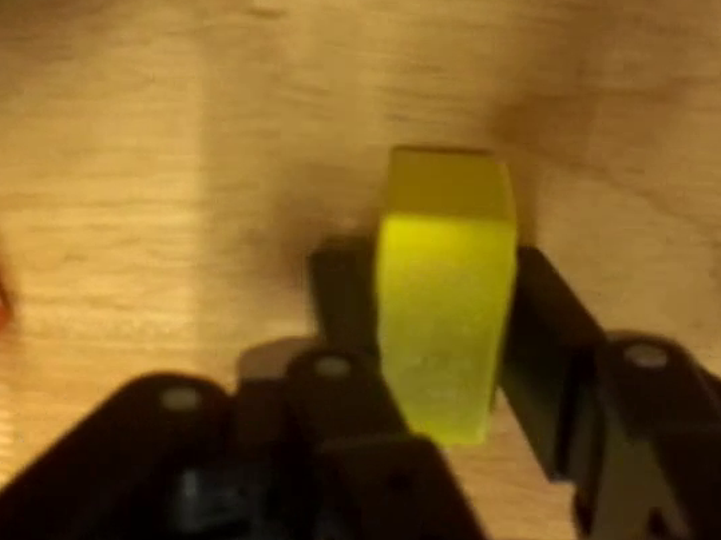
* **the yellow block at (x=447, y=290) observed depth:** 5.8 inches
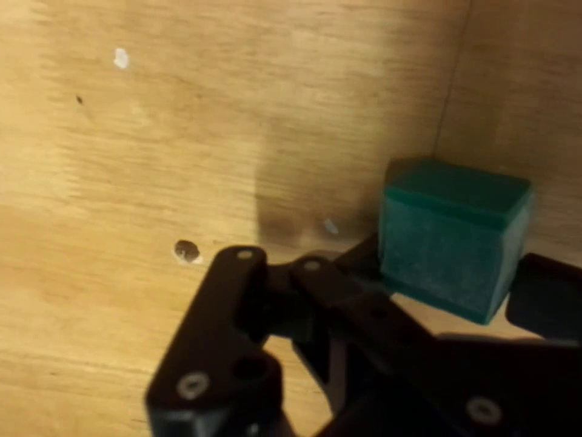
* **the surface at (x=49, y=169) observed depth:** 6.2 inches
